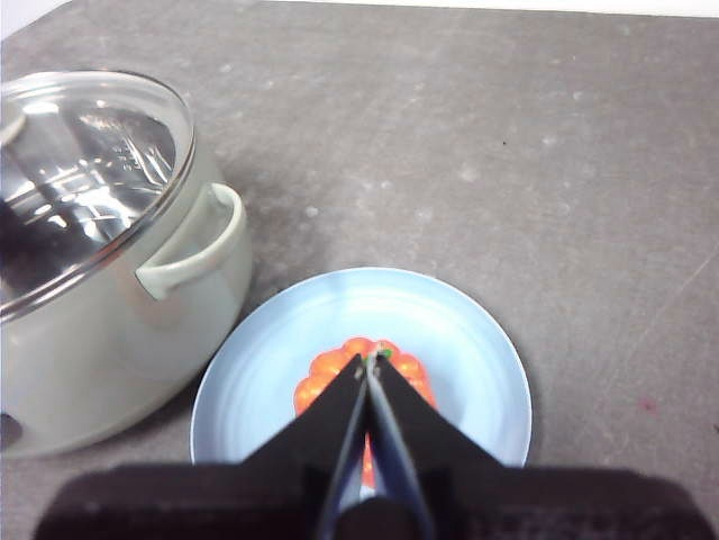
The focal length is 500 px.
Who is nearer to the camera, the spot at <194, 89> or the spot at <300, 431>? The spot at <300, 431>.
Who is nearer to the camera, the spot at <48, 296> or the spot at <247, 385>? The spot at <48, 296>.
Give the depth of the spot at <198, 340> relative to the camera. 31.4 cm.
Using depth, how far is the spot at <194, 89> from the spot at <48, 296>? 45.6 cm.
At what distance from the camera does the spot at <692, 429> appear? 29.4 cm.
How far off is the spot at <692, 429> from the spot at <300, 431>? 29.4 cm.
Tell me how far it is between the spot at <247, 385> and the spot at <201, 423>. 4.0 cm.
How far from the camera would you say the spot at <201, 423> is? 30.8 cm.
